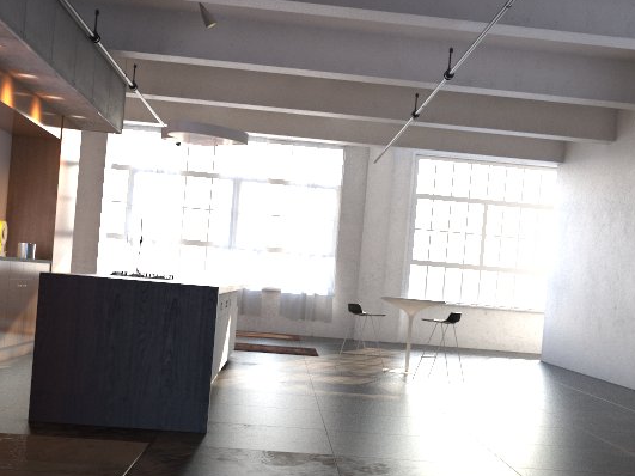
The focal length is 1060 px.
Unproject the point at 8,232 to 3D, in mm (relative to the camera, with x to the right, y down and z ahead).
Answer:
(-3517, -50, 12402)

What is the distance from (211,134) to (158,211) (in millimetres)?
8304

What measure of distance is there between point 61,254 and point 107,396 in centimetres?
626

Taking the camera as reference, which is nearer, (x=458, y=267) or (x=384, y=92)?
(x=384, y=92)

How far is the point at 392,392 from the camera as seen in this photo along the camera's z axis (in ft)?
34.7

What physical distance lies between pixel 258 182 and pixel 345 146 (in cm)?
183

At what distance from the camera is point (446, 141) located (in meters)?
18.1

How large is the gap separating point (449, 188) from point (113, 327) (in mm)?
14857

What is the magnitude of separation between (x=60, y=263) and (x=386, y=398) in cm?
487

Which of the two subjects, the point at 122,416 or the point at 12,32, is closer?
the point at 122,416

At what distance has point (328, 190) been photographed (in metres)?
20.8

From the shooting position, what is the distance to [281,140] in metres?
20.9

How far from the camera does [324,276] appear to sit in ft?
67.6

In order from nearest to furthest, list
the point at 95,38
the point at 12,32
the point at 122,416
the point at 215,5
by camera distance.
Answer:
1. the point at 122,416
2. the point at 12,32
3. the point at 95,38
4. the point at 215,5

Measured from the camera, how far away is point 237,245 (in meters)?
20.7

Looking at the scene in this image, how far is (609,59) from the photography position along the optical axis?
40.9 feet

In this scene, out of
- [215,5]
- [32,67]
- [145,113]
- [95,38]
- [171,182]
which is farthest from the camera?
[171,182]

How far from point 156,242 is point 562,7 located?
40.8ft

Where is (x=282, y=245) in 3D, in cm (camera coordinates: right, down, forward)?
(-67, 16, 2083)

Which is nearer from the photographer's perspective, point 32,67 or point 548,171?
point 32,67

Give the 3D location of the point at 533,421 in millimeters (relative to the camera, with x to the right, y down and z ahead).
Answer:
(1871, 1585, 8983)

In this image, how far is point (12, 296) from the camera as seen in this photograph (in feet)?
35.2

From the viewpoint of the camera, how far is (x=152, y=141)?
816 inches
